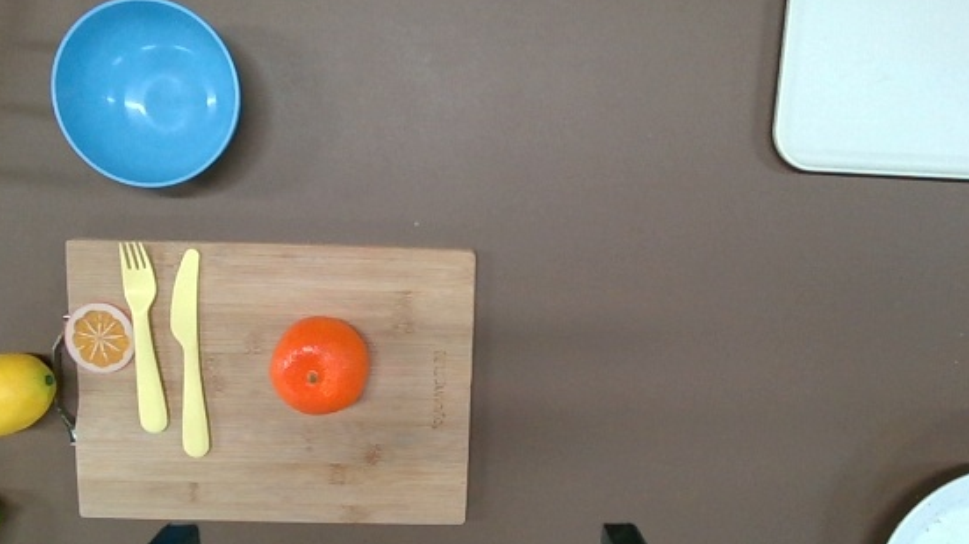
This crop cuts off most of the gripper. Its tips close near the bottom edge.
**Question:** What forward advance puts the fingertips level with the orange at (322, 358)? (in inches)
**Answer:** 13.3 inches or so.

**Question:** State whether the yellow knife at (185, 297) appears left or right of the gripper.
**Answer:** Should be left.

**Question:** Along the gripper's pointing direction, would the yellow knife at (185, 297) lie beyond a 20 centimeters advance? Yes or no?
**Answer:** yes

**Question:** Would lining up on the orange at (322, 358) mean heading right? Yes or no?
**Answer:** no

